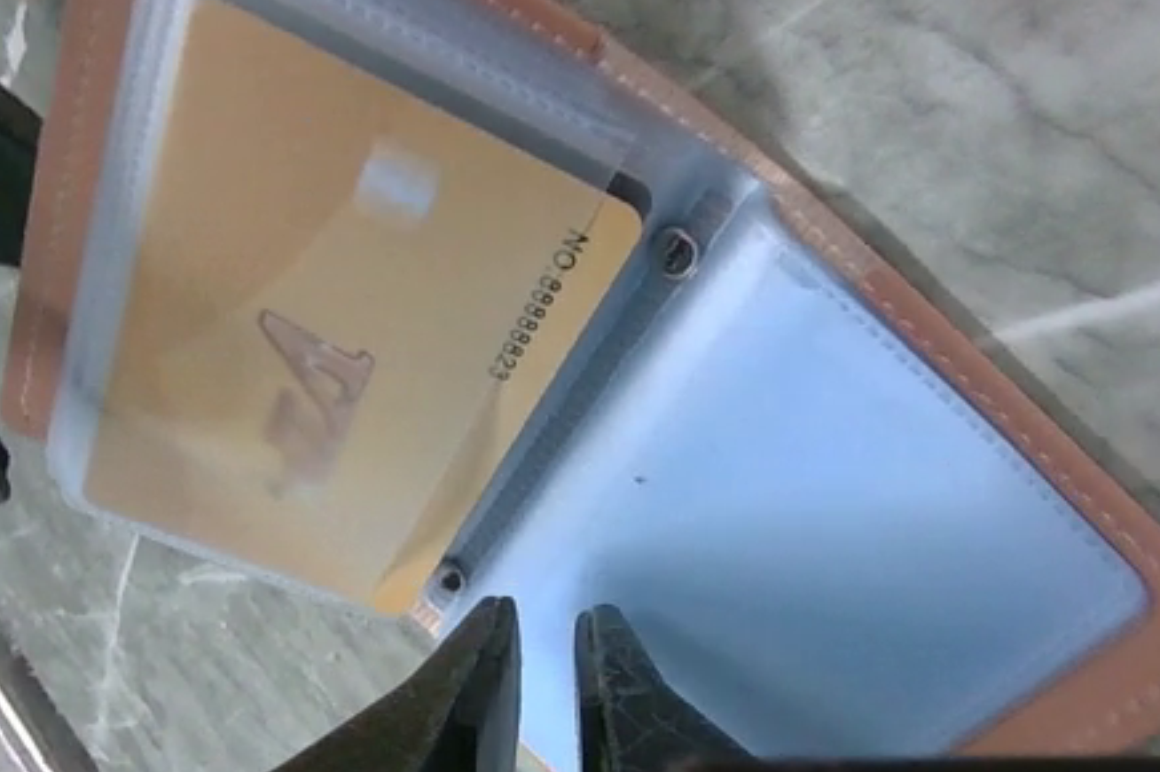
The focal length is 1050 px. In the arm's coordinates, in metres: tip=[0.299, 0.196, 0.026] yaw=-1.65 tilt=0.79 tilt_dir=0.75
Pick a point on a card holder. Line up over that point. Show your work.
Card holder: pixel (764, 453)
Spot straight below the gripper: (569, 608)
Offset right in the picture ≈ 0.028 m
Offset up in the picture ≈ 0.028 m
Picture right, in the arm's axes = (cos(yaw), sin(yaw)) = (cos(-1.65), sin(-1.65)) = (-0.079, -0.997)
Picture up, in the arm's axes = (-sin(yaw), cos(yaw)) = (0.997, -0.079)
Move = offset right × picture right + offset up × picture up = 0.028 × (-0.079, -0.997) + 0.028 × (0.997, -0.079) = (0.026, -0.030) m
Goal = tip + move = (0.299, 0.196) + (0.026, -0.030) = (0.325, 0.166) m
Distance to move = √(0.026² + (-0.030)²) = 0.040 m
Lined up before the move (within 0.02 m)? 0.040 ≥ 0.02, so no
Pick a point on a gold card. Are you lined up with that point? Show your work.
Gold card: pixel (368, 280)
Spot straight below the gripper: (569, 608)
Offset right in the picture ≈ -0.016 m
Offset up in the picture ≈ 0.048 m
Picture right, in the arm's axes = (cos(yaw), sin(yaw)) = (cos(-1.65), sin(-1.65)) = (-0.079, -0.997)
Picture up, in the arm's axes = (-sin(yaw), cos(yaw)) = (0.997, -0.079)
Move = offset right × picture right + offset up × picture up = -0.016 × (-0.079, -0.997) + 0.048 × (0.997, -0.079) = (0.049, 0.012) m
Goal = tip + move = (0.299, 0.196) + (0.049, 0.012) = (0.348, 0.208) m
Distance to move = √(0.049² + 0.012²) = 0.050 m
Lined up (within 0.02 m)? 0.050 ≥ 0.02, so no
